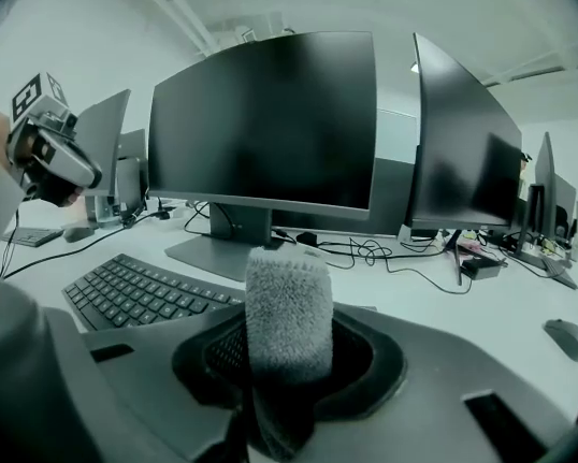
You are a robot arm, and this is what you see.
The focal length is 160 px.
Depth to the grey cloth at (288, 318), please. Measure in mm. 64 mm
Is it the case that the point at (184, 115) is closer to the camera than the point at (337, 114)? True or false? False
which of the point at (156, 255) and the point at (226, 99) does the camera see from farther away The point at (156, 255)
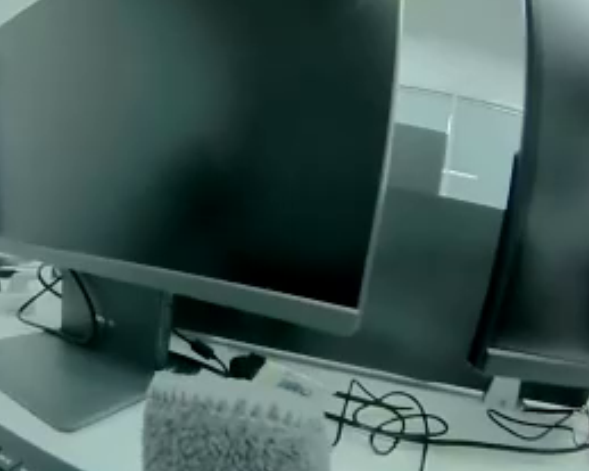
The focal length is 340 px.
Depth to the point at (483, 35), please. Measure in mm. 2712 mm
Is it the case that the point at (126, 296) is closer to the camera than the point at (308, 87)? True or false? False
which of the point at (376, 417) and the point at (342, 344) does the camera see from farther away The point at (342, 344)
